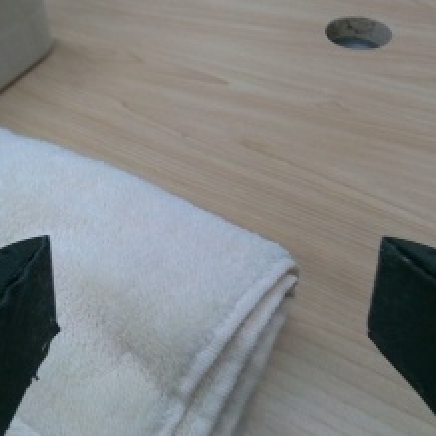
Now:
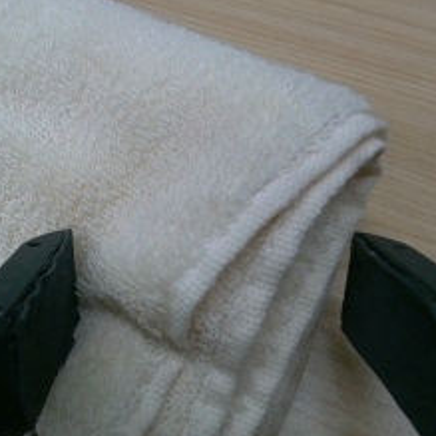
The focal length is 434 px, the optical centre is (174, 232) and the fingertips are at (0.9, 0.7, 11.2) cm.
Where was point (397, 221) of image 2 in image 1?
[313, 319]
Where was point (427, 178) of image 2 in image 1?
[333, 289]
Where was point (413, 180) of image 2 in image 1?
[324, 290]
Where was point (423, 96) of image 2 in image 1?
[335, 230]
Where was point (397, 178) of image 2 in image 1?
[314, 288]
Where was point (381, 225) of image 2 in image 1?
[303, 322]
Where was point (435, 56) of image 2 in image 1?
[343, 202]
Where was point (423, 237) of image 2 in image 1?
[329, 330]
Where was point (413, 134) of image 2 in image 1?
[326, 258]
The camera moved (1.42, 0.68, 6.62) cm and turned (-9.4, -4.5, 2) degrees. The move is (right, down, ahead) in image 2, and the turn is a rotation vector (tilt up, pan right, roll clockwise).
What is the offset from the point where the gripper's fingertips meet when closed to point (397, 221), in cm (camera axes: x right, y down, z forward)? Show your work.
In image 1: (313, 319)
Lens distortion: small
With the camera's turn undone = (313, 319) rotated by (9.4, 4.5, -2) degrees = (350, 243)
Parallax in x = 350 − 397 = -47 px
Pixels from centre = 350 − 174 = 176 px
Depth = (focal length × move right − pixels from centre × move ahead) / parallax = (434 × 1.42 − 176 × 6.62) / (-47) = (616.28 − 1165.12) / (-47) = -548.84 / (-47) = 11.7 cm
Right of the camera = (x − centre x) × depth / focal length = (397 − 174) × 11.7 / 434 = 6.0 cm
Down from the camera = (y − centre y) × depth / focal length = (221 − 232) × 11.7 / 434 = -0.3 cm
Offset = (right, down, depth) − fingertips = (6.0, -0.3, 11.7) − (0.9, 0.7, 11.2) = (5.1, -1.0, 0.5) cm
Is that point where the fingertips would close? no
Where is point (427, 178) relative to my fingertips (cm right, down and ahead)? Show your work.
In image 1: (333, 289)
Lens distortion: small
With the camera's turn undone = (333, 289) rotated by (9.4, 4.5, -2) degrees = (372, 212)
Parallax in x = 372 − 427 = -55 px
Pixels from centre = 372 − 174 = 198 px
Depth = (focal length × move right − pixels from centre × move ahead) / parallax = (434 × 1.42 − 198 × 6.62) / (-55) = (616.28 − 1310.76) / (-55) = -694.48 / (-55) = 12.6 cm
Right of the camera = (x − centre x) × depth / focal length = (427 − 174) × 12.6 / 434 = 7.3 cm
Down from the camera = (y − centre y) × depth / focal length = (178 − 232) × 12.6 / 434 = -1.6 cm
Offset = (right, down, depth) − fingertips = (7.3, -1.6, 12.6) − (0.9, 0.7, 11.2) = (6.4, -2.3, 1.4) cm
Is that point where the fingertips would close? no
